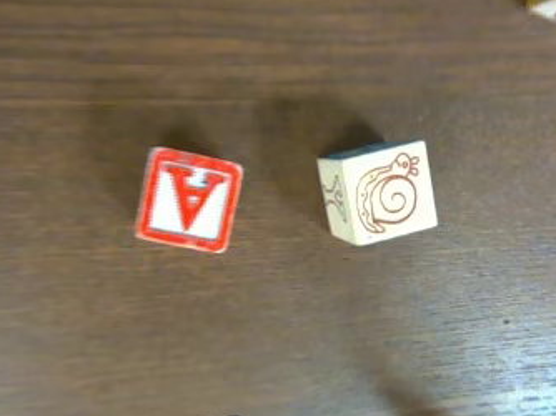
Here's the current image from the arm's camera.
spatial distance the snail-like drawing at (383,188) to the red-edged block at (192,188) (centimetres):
6.5
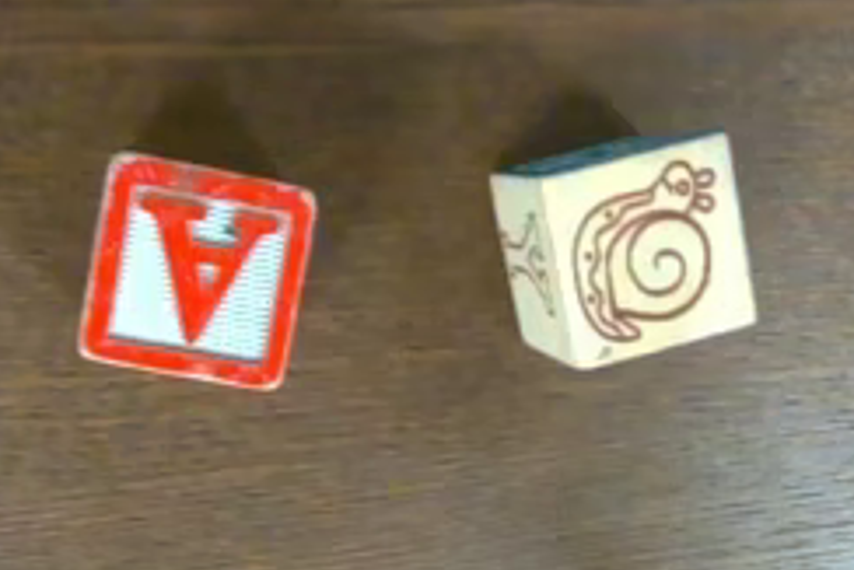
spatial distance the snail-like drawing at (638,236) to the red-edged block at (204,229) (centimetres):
6.5
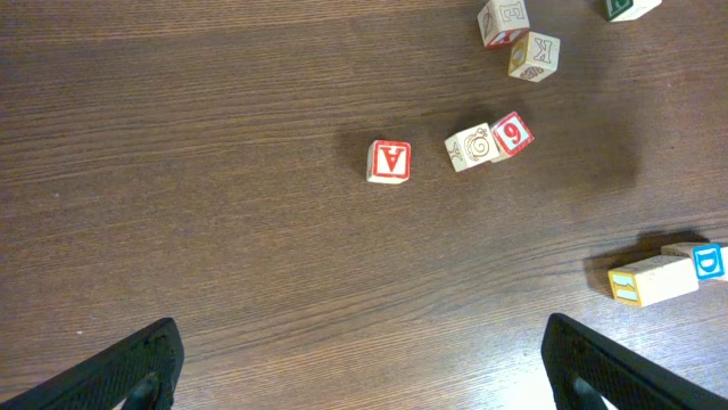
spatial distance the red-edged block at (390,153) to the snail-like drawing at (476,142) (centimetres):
7.3
